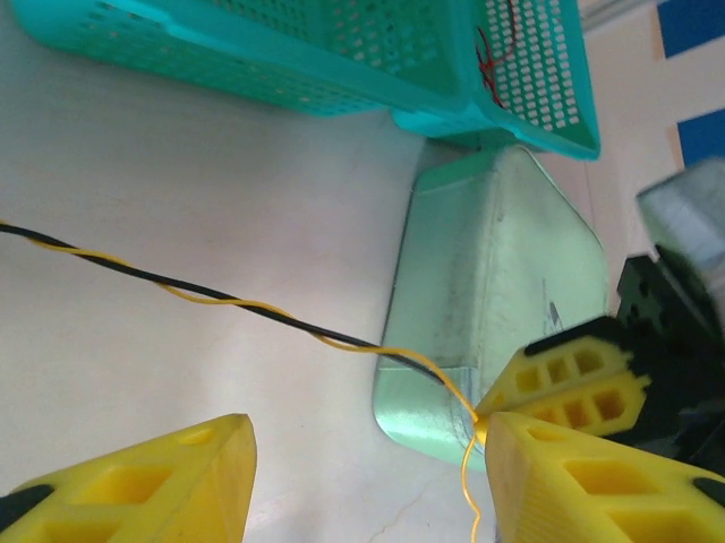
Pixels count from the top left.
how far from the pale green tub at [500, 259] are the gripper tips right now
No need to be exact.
25 cm, roughly.
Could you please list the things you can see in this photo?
There are teal plastic baskets, a pale green container, a black cable, yellow and red wires, and yellow-and-black gripper parts on a pale surface.
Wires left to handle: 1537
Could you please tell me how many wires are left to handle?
There are 1537 wires left to handle.
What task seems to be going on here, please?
Handling a yellow wire and black cable
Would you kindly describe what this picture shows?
A close view of a pale work surface shows a yellow wire twisted around a black cable, with yellow gripper fingers nearby and a pale green container and teal baskets behind.
